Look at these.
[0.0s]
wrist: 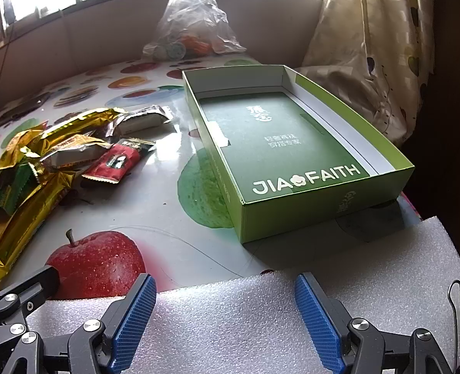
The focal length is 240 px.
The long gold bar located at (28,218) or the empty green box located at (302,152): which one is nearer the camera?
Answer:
the long gold bar
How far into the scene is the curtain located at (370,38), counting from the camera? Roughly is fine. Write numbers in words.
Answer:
forty-two centimetres
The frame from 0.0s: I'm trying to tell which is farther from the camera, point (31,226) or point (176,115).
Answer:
point (176,115)
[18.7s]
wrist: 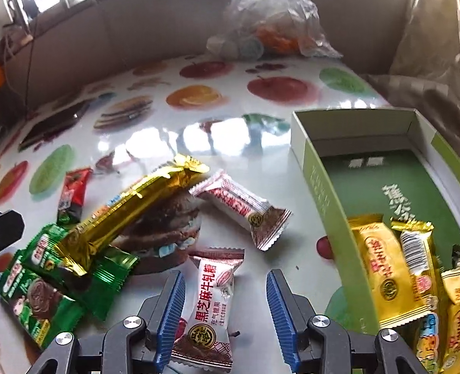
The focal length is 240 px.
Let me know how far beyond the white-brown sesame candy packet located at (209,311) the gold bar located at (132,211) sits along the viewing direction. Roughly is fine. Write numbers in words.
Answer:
five centimetres
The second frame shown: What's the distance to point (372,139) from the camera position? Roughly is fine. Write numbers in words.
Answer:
twenty centimetres
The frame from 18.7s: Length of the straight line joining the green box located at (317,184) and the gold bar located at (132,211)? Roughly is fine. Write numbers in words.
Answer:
thirteen centimetres
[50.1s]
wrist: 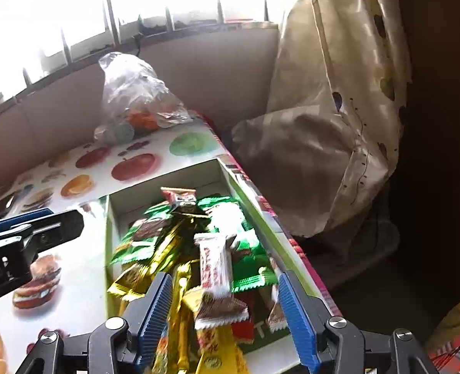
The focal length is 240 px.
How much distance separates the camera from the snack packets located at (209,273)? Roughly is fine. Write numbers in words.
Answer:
fifteen centimetres
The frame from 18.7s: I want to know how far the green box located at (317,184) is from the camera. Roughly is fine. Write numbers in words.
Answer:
fifteen centimetres
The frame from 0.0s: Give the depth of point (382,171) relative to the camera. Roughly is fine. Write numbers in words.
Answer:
eighteen centimetres
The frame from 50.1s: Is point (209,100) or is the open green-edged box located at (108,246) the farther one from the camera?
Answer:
point (209,100)
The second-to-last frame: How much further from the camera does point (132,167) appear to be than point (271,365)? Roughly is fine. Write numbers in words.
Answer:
twelve centimetres
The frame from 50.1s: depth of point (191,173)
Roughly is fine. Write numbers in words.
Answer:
twenty-nine centimetres
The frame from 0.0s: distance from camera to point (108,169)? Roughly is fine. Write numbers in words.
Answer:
seventeen centimetres
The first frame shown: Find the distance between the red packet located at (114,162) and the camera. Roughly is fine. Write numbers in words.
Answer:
eighteen centimetres
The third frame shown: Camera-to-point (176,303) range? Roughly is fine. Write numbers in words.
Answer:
sixteen centimetres
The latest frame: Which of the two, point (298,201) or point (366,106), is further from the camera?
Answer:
point (298,201)
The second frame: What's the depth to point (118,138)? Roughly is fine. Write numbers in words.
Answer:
twenty-six centimetres
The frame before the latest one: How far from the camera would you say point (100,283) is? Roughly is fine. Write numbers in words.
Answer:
thirteen centimetres
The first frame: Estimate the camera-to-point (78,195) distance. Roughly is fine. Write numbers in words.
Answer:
seventeen centimetres
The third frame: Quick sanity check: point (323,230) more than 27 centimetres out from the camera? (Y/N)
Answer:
Y
